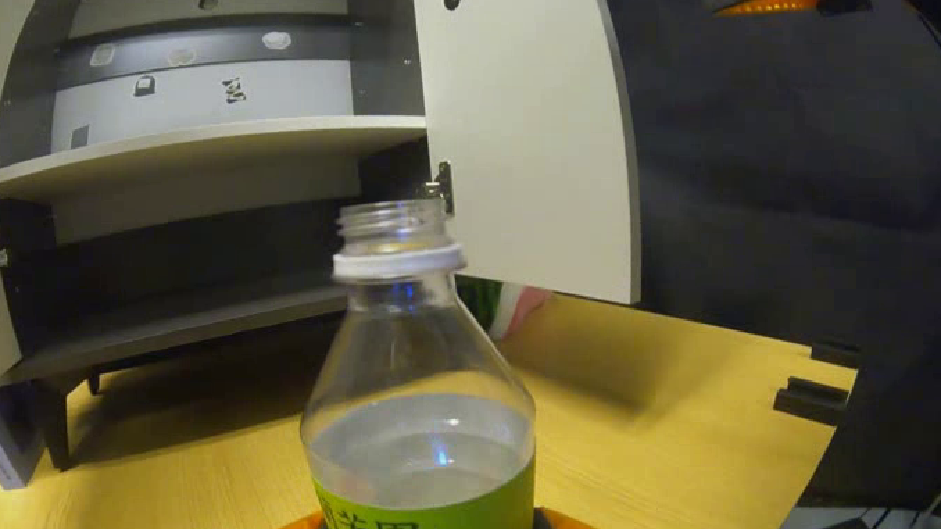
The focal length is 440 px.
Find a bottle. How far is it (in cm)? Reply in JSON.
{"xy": [418, 410], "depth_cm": 9.4}
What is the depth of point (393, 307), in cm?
9.1
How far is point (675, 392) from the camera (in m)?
0.393
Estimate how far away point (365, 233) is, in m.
0.088
